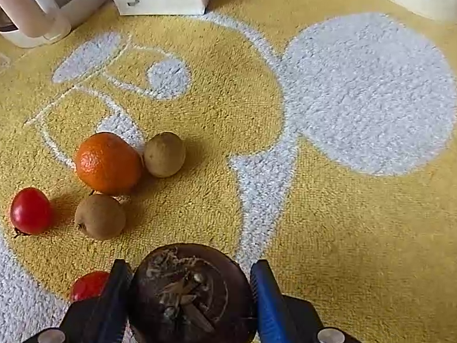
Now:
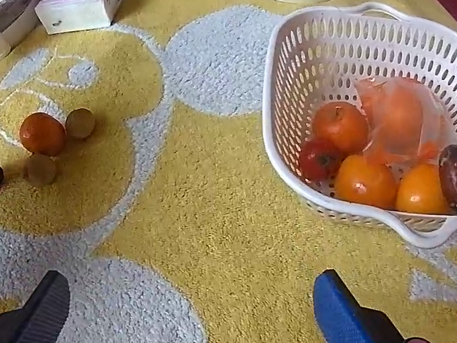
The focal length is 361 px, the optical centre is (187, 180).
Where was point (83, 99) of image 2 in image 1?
[168, 116]
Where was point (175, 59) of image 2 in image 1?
[298, 75]
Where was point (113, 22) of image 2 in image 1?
[208, 10]
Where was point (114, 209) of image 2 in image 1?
hidden
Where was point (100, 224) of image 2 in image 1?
hidden
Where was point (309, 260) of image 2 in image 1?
out of view
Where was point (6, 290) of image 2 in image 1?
out of view
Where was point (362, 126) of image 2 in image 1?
out of view
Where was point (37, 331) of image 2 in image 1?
on the gripper
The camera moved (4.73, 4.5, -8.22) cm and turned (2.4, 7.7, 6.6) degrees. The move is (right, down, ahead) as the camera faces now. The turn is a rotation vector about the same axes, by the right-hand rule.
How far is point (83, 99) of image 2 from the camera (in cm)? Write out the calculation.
Match in image 1: (168, 116)
Lens distortion: too large to triangulate
Depth ≈ 31.9 cm
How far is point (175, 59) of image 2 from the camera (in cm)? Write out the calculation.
Match in image 1: (298, 75)
Lens distortion: too large to triangulate
Depth ≈ 32.7 cm
